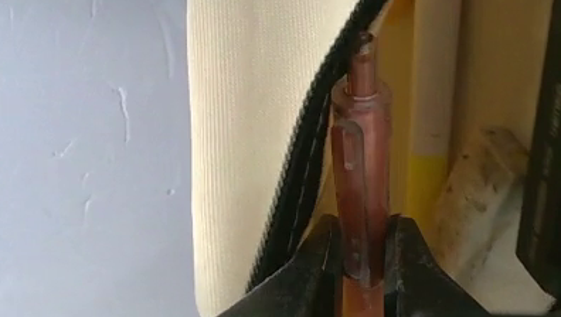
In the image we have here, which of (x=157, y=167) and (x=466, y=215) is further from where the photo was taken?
(x=157, y=167)

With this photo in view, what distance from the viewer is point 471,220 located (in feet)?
0.549

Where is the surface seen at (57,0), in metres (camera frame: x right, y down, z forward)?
(-0.208, -0.152, 0.637)

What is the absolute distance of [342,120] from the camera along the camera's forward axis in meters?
0.118

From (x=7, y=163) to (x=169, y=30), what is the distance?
202 mm

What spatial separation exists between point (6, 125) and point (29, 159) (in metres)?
0.038

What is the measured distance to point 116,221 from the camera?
27.45 inches

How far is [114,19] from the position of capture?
0.654 meters

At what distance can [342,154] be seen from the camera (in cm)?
12.1

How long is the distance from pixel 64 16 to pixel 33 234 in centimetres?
22.1

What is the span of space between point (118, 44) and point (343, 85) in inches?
22.69

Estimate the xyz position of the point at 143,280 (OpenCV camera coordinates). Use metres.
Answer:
(-0.146, 0.135, 0.720)

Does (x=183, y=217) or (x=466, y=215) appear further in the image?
(x=183, y=217)

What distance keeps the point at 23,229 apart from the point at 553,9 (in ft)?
2.105

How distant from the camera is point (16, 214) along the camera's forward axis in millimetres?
668

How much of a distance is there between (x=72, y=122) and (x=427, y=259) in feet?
1.988

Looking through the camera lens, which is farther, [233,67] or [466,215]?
[466,215]

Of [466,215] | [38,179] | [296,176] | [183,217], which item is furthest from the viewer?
[183,217]

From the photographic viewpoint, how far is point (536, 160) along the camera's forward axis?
0.133 meters

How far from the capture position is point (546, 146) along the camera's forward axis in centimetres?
12.9

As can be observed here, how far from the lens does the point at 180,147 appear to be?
69.9cm

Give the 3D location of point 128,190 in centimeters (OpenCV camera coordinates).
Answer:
(-15.6, 3.4, 69.3)

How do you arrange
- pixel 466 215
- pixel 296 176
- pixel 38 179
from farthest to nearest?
pixel 38 179 > pixel 466 215 > pixel 296 176
